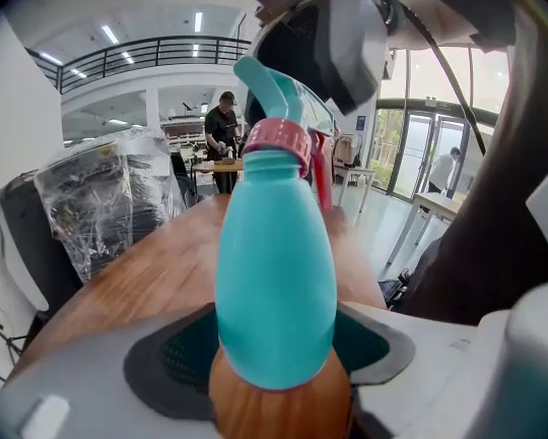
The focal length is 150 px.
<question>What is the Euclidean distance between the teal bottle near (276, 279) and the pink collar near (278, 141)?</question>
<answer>~5.4 centimetres.</answer>
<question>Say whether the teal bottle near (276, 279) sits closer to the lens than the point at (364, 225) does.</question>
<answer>Yes.</answer>
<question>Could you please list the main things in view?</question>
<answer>A spray bottle, a wooden table, two people, a plastic-wrapped object, white tables, a railing and glass doors.</answer>
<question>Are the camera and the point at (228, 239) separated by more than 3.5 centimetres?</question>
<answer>Yes.</answer>
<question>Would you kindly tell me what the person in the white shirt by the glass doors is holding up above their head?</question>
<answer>The person in white near the glass doors isn't holding anything up above their head; they appear to be leaning or looking down.</answer>
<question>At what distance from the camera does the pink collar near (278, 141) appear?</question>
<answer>~5.8 centimetres.</answer>
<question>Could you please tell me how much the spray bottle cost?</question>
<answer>I'm afraid the photo can't show what the spray bottle cost.</answer>
